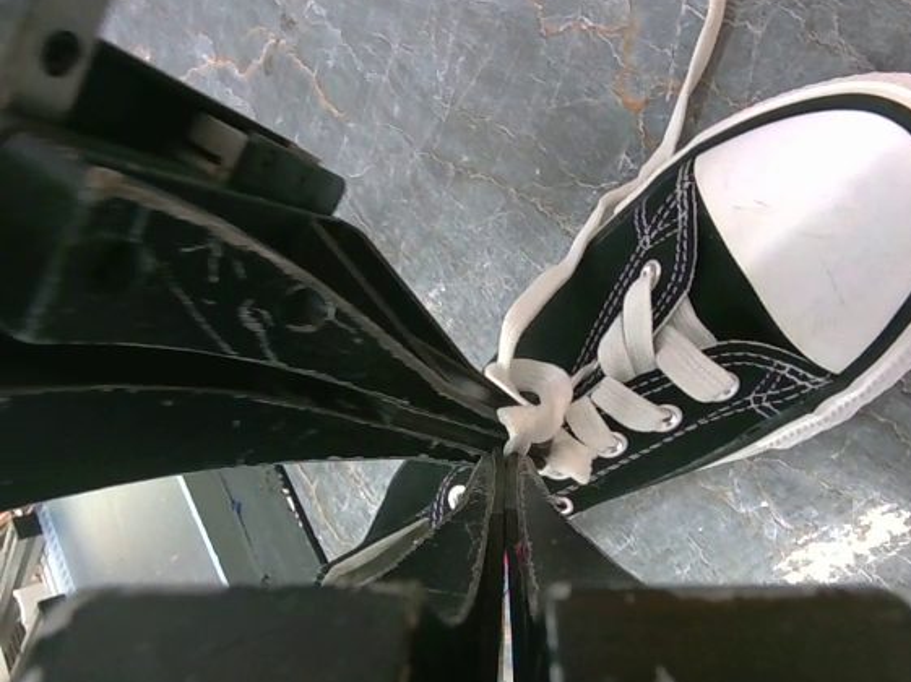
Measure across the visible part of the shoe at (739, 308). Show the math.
Real span ≈ 13.3 cm
Edge pixels: (619, 496), (890, 74)
Apparent span = √((890 − 619)² + (496 − 74)²) = 502 px
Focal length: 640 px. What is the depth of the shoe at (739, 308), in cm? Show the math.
Depth = focal length × real span / apparent span = 640 × 13.3 / 502 = 17.0 cm
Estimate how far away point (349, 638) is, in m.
0.033
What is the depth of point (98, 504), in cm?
61.4
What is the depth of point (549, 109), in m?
0.242
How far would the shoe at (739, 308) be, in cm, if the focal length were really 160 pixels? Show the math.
Depth = focal length × real span / apparent span = 160 × 13.3 / 502 = 4.2 cm
